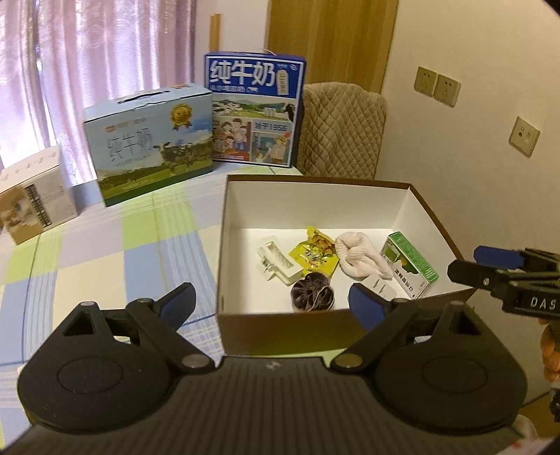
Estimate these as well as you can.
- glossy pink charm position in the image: Not visible.
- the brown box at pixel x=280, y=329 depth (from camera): 10.1 inches.
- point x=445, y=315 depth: 2.9 inches.
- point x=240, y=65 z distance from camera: 19.6 inches.
